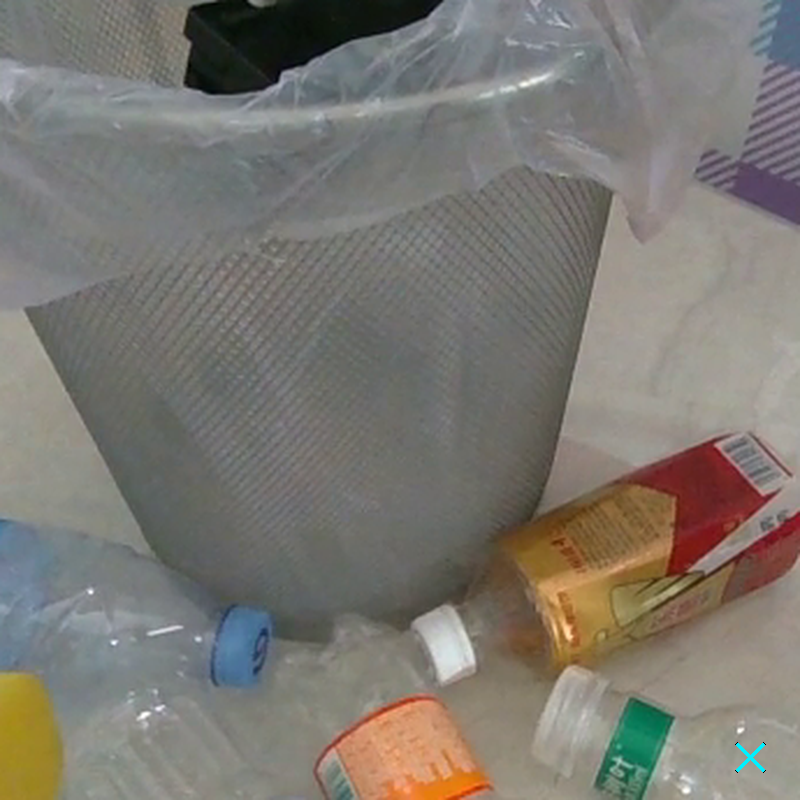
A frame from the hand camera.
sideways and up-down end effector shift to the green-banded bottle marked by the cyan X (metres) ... right: 0.104, down: 0.241
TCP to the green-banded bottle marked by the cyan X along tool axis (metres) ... 0.206
